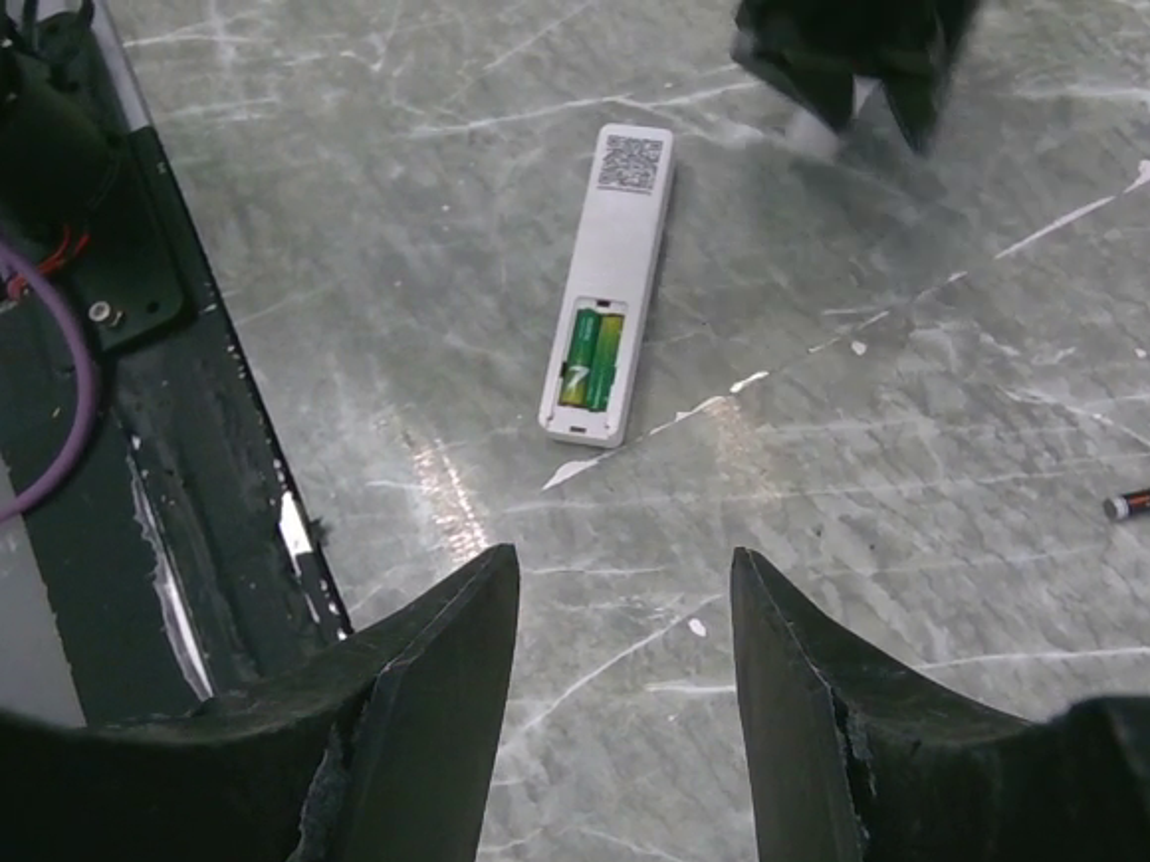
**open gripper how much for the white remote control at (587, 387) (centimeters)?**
about 3.7 cm

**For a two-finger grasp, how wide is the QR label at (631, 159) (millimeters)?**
about 25 mm

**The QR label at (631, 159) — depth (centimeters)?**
about 35.3 cm

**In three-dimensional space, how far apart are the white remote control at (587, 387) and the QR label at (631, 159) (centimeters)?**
about 10.9 cm

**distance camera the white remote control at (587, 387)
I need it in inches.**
about 13.1 in

